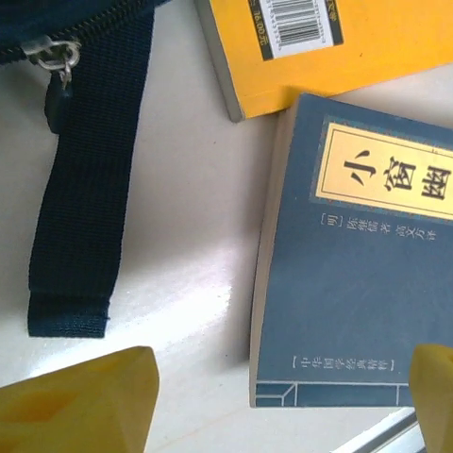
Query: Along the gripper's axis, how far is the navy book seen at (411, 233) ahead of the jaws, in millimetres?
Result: ~79 mm
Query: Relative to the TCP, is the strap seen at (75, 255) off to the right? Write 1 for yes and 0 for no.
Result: 0
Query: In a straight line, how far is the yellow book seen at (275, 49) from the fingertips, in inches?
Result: ~4.5 in
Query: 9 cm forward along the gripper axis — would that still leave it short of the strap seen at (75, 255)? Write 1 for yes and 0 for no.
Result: 0
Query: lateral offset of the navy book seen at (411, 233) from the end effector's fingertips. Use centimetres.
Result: Right: 5.8 cm
